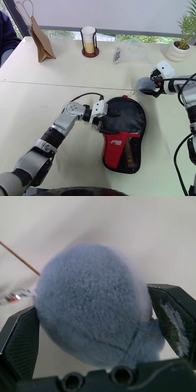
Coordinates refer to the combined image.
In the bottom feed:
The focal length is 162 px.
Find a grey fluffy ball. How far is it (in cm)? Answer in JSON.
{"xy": [89, 302], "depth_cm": 7.8}
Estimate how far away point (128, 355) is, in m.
0.07
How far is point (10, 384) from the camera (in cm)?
6.3
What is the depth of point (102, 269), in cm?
7.9
